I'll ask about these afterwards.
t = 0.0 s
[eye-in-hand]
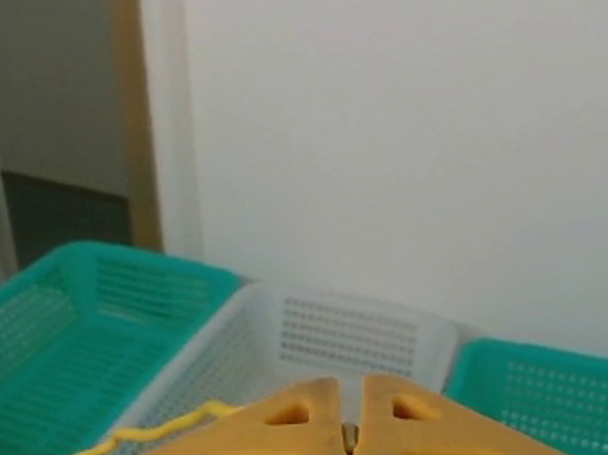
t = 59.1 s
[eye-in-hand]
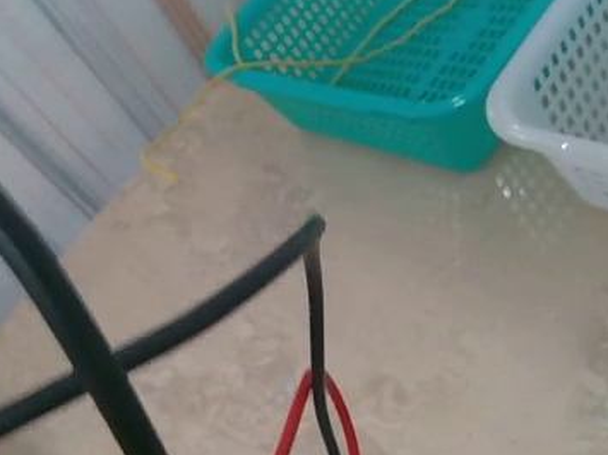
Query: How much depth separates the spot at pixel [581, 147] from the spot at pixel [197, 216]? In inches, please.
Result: 10.4
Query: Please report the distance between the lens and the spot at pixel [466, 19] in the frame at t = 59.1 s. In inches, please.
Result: 24.7
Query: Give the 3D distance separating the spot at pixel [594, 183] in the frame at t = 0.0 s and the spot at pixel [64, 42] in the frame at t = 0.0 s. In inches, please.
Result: 95.1
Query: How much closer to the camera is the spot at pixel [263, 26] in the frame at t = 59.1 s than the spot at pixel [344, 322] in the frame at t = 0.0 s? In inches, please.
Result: 9.6
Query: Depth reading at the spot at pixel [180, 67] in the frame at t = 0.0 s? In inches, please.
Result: 35.7
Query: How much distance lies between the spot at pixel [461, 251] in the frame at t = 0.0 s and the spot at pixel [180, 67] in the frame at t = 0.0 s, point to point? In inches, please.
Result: 16.5
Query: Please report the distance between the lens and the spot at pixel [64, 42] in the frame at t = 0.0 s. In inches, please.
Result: 106.6
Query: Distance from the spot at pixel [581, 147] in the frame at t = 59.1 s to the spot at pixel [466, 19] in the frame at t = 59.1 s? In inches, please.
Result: 11.5
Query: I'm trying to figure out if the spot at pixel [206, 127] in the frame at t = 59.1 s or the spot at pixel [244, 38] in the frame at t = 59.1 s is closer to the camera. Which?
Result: spot at pixel [244, 38] in the frame at t = 59.1 s
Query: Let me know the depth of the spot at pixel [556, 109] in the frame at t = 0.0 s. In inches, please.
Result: 27.9
